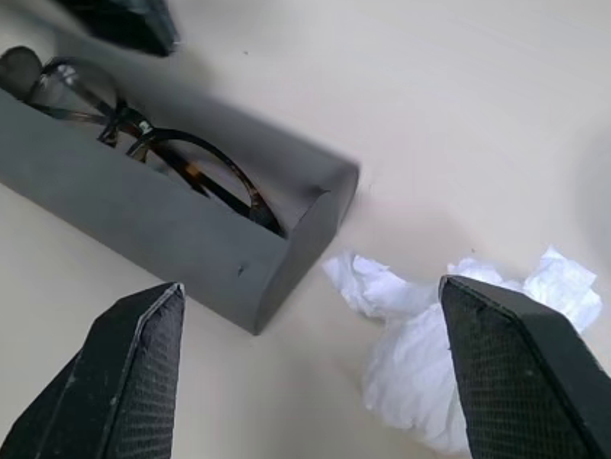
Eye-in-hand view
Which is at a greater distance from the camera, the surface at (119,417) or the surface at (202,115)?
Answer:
surface at (202,115)
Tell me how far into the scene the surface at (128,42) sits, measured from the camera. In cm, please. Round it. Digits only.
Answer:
22
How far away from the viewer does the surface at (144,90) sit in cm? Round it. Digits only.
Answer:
25
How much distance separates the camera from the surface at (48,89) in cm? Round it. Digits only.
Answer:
24
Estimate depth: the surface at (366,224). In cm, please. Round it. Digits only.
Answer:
22
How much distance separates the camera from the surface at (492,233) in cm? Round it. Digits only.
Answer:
23
